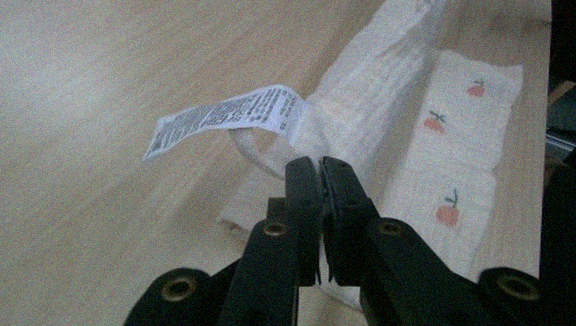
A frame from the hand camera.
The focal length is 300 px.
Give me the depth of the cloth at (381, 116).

That's 6.4 inches.

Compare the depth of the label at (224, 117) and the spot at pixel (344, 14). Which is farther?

My answer is the spot at pixel (344, 14).

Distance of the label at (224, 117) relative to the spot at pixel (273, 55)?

The distance is about 7.4 inches.

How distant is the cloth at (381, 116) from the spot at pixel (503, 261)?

Approximately 5.0 inches.

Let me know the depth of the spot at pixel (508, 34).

Maybe 13.3 inches.

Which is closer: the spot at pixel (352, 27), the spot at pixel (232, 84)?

The spot at pixel (232, 84), it seems.

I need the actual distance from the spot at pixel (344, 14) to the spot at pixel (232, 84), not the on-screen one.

My estimate is 6.7 inches.

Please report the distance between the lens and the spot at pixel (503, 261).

Approximately 7.3 inches.

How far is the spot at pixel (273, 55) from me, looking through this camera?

Somewhere near 11.2 inches.

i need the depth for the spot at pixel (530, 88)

It's 11.2 inches away.

